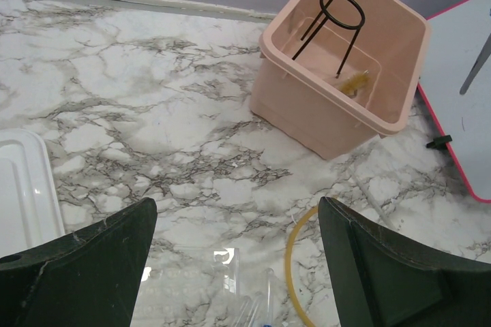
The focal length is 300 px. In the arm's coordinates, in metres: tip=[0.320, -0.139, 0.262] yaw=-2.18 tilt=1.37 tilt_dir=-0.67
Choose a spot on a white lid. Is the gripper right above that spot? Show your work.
White lid: at (12, 221)
Spot straight below the gripper: (183, 272)
Error right in the picture ≈ -0.186 m
Error up in the picture ≈ 0.042 m
Picture right, in the arm's axes = (cos(yaw), sin(yaw)) = (cos(-2.18), sin(-2.18)) = (-0.572, -0.820)
Picture up, in the arm's axes = (-sin(yaw), cos(yaw)) = (0.820, -0.572)
Move = error right · picture right + error up · picture up = -0.186 · (-0.572, -0.820) + 0.042 · (0.820, -0.572) = (0.141, 0.128) m
Goal = tip + move = (0.320, -0.139) + (0.141, 0.128) = (0.461, -0.011) m
Distance to move = √(0.141² + 0.128²) = 0.190 m
Lined up (within 0.02 m)? 0.190 ≥ 0.02, so no
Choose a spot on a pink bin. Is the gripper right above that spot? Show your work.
Pink bin: at (331, 122)
Spot straight below the gripper: (183, 272)
Error right in the picture ≈ 0.166 m
Error up in the picture ≈ 0.188 m
Picture right, in the arm's axes = (cos(yaw), sin(yaw)) = (cos(-2.18), sin(-2.18)) = (-0.572, -0.820)
Picture up, in the arm's axes = (-sin(yaw), cos(yaw)) = (0.820, -0.572)
Move = error right · picture right + error up · picture up = 0.166 · (-0.572, -0.820) + 0.188 · (0.820, -0.572) = (0.059, -0.244) m
Goal = tip + move = (0.320, -0.139) + (0.059, -0.244) = (0.379, -0.383) m
Distance to move = √(0.059² + (-0.244)²) = 0.251 m
Lined up (within 0.02 m)? 0.251 ≥ 0.02, so no
